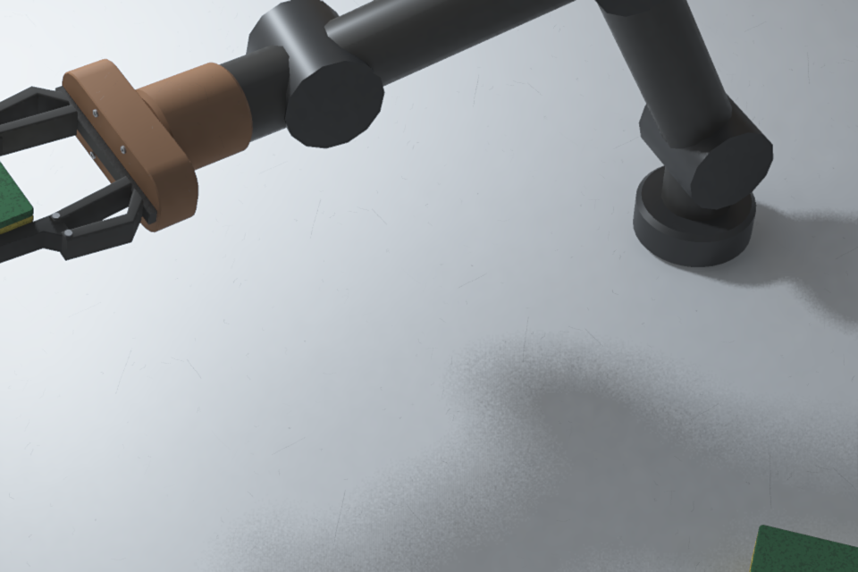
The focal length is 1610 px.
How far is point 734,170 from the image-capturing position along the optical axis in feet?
3.960

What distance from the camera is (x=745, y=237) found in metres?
1.265

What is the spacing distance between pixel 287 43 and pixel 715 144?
32.5 centimetres

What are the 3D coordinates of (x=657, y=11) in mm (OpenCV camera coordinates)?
(153, -184, 1078)

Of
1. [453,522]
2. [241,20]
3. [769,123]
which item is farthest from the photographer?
[241,20]

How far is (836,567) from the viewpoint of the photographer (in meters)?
1.028

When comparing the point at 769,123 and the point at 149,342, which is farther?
the point at 769,123

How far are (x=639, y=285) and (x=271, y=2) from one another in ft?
1.596

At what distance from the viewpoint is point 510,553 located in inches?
42.47

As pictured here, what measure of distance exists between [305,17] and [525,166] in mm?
314

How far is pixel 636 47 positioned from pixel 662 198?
0.193 meters

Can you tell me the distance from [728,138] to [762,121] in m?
0.226

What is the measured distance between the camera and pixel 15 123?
1016 mm

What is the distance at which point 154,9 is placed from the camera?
150.9cm

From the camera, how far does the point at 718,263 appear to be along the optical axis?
1.263 meters

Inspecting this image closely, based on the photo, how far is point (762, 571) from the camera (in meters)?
1.026

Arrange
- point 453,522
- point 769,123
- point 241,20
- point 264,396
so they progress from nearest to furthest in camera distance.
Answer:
point 453,522 < point 264,396 < point 769,123 < point 241,20

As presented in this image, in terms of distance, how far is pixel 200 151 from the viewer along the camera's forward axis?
104.0cm

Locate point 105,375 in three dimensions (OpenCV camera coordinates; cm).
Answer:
(-23.9, 6.6, 119.0)

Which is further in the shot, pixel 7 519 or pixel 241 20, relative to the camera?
pixel 241 20

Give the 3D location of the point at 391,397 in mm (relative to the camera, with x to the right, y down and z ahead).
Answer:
(-28, 81, 1175)

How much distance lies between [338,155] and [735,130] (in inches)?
13.76
